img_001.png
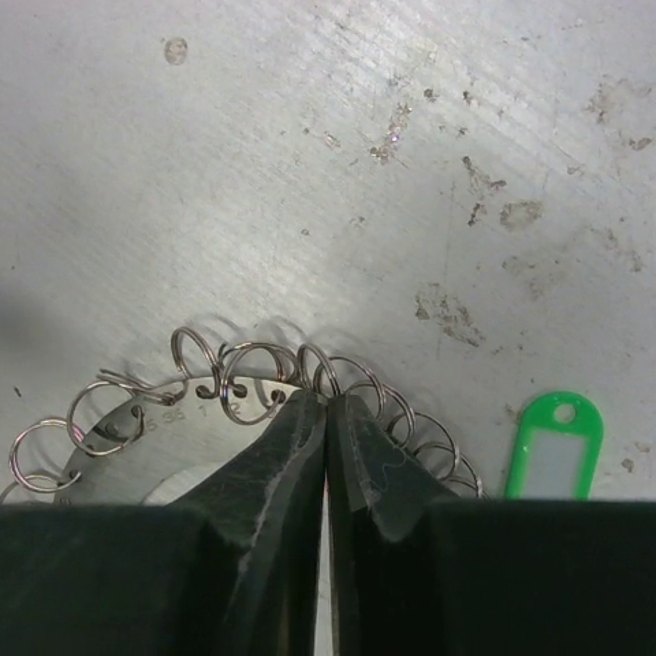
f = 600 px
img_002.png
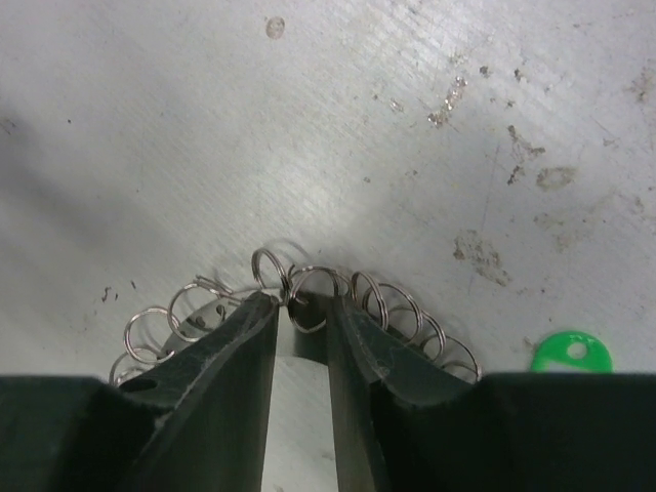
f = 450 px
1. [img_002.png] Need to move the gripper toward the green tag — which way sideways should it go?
right
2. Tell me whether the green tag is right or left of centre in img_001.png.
right
